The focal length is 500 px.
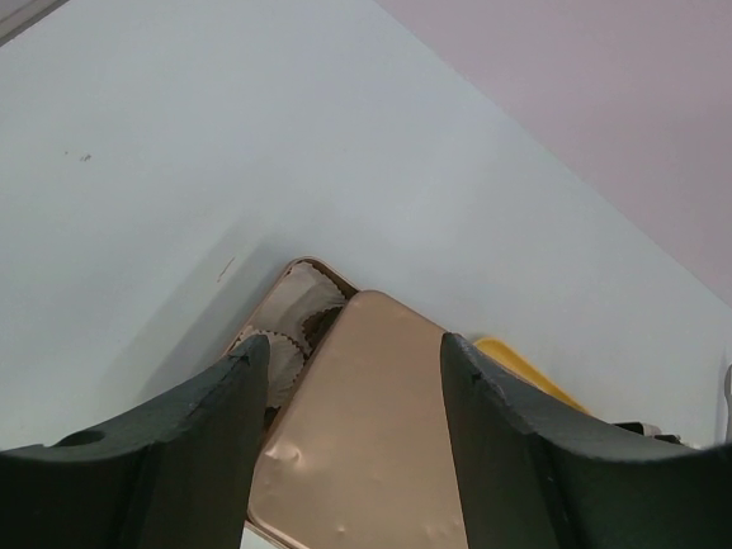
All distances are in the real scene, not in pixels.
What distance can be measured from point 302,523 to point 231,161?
0.301 m

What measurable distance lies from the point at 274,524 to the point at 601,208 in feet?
1.805

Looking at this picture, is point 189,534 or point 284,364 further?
point 284,364

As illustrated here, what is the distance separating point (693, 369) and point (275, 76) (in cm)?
60.7

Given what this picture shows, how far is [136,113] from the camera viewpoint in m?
0.417

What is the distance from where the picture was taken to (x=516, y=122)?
62.1 centimetres

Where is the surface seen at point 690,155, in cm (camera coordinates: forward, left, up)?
(55.4, -36.1, 13.2)

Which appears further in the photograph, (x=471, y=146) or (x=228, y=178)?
(x=471, y=146)

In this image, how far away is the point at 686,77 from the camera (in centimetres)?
49.7

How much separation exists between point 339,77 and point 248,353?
0.460 m

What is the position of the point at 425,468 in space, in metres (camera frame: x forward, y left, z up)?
(0.355, -0.043, -0.140)

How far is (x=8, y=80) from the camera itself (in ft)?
1.248

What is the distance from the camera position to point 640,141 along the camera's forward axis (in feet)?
1.860

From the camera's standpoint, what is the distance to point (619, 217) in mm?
652

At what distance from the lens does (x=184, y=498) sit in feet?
0.248

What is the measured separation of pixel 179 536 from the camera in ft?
0.242

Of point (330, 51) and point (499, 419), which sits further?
point (330, 51)

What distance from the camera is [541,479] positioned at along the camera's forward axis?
0.225ft

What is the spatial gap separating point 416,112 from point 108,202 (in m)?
0.333

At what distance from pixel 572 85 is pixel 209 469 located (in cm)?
58.4

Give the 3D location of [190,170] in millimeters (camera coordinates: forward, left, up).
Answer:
(422, 149, 89)

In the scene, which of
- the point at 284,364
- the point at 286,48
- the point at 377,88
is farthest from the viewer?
the point at 377,88

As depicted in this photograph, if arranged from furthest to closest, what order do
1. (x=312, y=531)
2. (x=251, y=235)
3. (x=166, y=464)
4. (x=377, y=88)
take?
(x=377, y=88)
(x=251, y=235)
(x=312, y=531)
(x=166, y=464)
